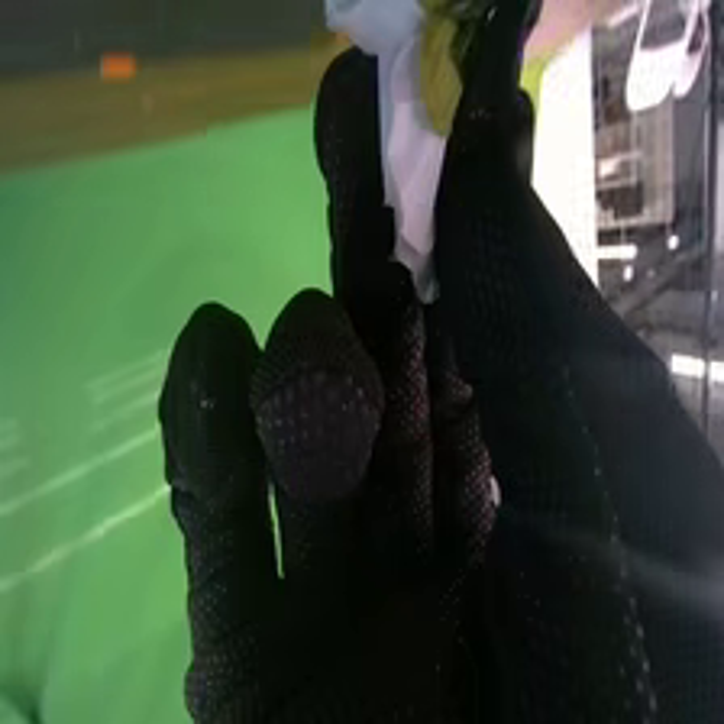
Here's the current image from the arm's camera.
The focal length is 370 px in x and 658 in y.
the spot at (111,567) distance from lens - 1046mm.
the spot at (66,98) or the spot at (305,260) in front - The spot at (66,98).
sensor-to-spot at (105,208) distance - 945mm.
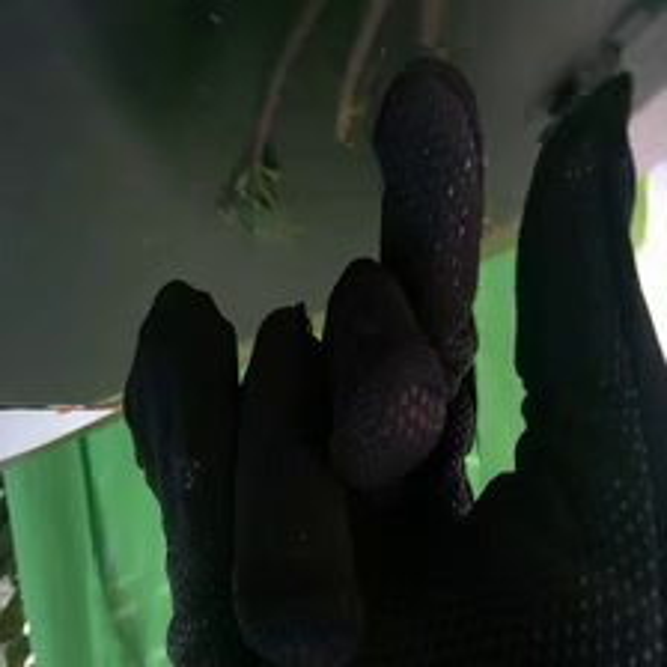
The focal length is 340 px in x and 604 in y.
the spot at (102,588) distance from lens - 1153mm.
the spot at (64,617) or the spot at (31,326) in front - The spot at (31,326).
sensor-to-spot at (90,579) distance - 1148mm.
